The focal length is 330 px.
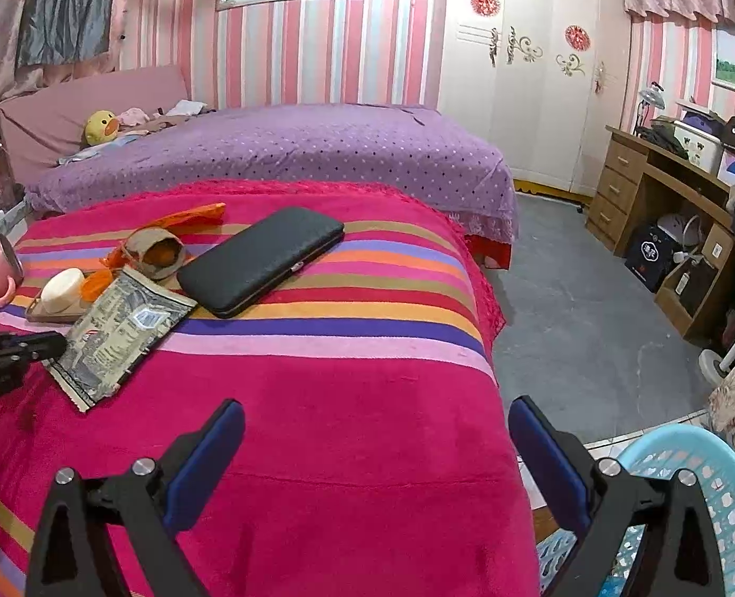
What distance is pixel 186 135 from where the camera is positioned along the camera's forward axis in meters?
1.13

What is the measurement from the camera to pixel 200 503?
70 mm

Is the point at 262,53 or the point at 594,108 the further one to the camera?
the point at 262,53

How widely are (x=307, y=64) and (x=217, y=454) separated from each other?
9.746 feet

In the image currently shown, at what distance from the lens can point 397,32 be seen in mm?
2016

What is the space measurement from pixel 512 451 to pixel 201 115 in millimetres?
2643

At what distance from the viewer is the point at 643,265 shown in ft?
4.29

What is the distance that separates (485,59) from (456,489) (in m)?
2.41

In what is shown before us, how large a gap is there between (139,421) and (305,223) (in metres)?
0.23

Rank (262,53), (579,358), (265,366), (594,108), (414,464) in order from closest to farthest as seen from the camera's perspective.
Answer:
(414,464) → (265,366) → (579,358) → (594,108) → (262,53)

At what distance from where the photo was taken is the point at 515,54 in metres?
1.60

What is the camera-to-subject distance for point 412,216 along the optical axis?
356mm

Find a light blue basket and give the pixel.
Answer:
[716, 512]

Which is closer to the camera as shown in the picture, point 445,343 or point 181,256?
point 445,343

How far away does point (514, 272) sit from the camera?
1.27 meters

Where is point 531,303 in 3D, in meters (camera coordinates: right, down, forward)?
(0.613, 0.016, 1.107)

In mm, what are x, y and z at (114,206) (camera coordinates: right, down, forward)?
(-378, -139, 362)

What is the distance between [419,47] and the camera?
2094 mm
